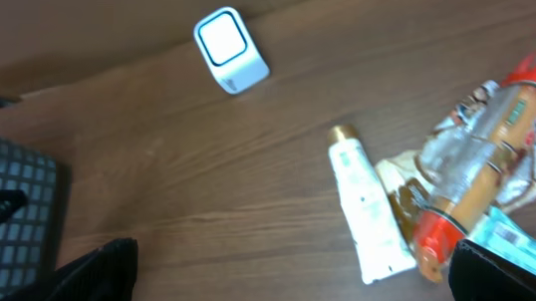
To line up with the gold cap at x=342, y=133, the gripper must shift right.
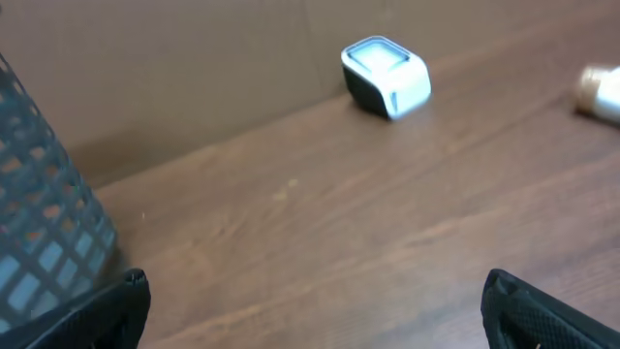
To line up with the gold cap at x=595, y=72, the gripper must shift right.
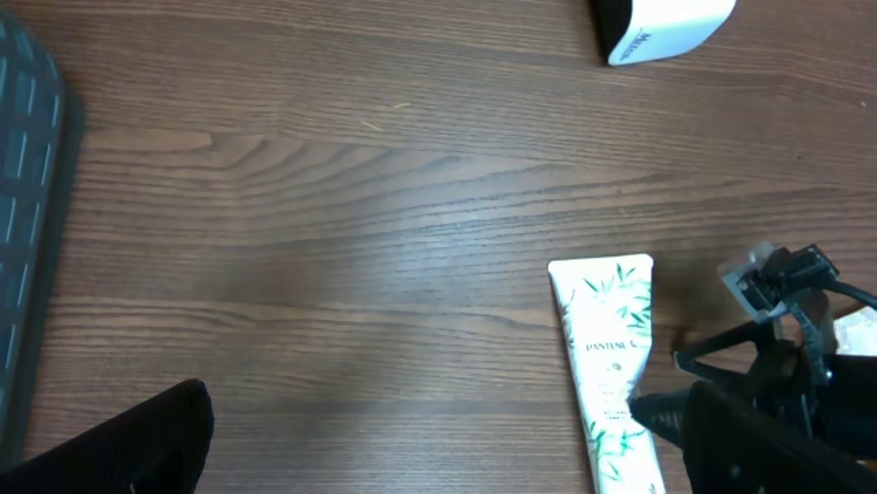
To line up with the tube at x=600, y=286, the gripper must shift right.
